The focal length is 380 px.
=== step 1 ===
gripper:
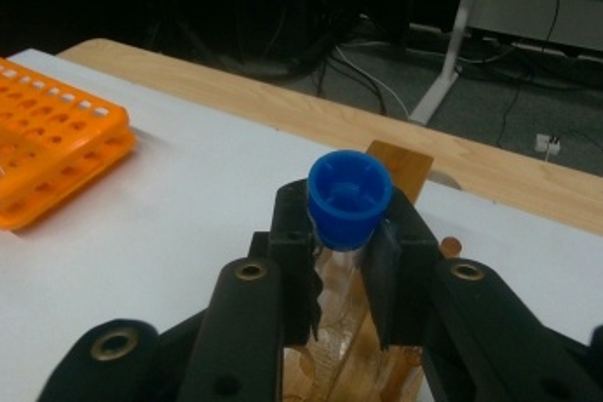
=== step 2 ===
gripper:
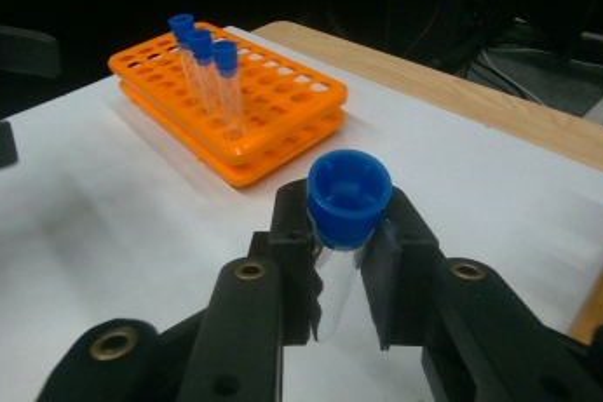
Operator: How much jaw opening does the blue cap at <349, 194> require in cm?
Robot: about 2 centimetres
